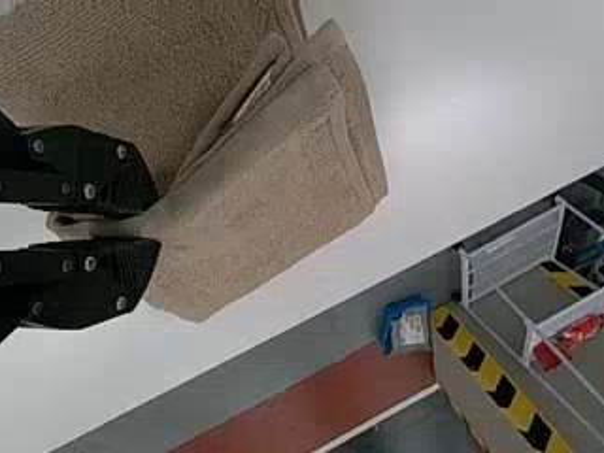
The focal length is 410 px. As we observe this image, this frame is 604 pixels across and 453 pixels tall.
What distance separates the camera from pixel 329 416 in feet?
7.913

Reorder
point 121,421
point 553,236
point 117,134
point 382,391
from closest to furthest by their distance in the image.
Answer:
point 117,134 < point 121,421 < point 553,236 < point 382,391

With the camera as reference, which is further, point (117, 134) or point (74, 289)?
point (117, 134)

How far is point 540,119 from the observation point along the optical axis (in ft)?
1.303

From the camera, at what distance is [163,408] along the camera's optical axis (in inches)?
69.72

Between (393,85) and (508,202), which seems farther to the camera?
(508,202)

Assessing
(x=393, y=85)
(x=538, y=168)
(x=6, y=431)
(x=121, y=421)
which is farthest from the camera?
(x=121, y=421)

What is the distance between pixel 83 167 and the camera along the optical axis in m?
0.144

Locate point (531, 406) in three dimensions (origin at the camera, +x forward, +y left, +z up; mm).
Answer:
(1723, -965, -760)

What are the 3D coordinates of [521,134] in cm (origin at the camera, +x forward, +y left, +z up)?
(39.9, -21.4, 8.9)

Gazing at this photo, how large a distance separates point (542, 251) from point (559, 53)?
6.556 feet

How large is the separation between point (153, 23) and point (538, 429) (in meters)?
2.012

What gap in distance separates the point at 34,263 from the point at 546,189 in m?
0.494

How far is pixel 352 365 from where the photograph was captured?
7.119 feet

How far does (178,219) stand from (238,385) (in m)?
1.869

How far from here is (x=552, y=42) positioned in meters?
0.349

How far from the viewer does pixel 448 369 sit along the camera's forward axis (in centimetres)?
226.4

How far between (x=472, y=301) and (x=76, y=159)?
7.286 feet

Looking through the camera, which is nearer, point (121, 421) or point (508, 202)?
point (508, 202)

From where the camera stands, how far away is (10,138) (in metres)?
0.119

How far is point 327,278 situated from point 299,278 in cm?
3.2

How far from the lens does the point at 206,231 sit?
206 mm

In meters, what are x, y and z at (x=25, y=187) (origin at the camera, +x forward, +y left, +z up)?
(0.120, 0.082, 0.011)
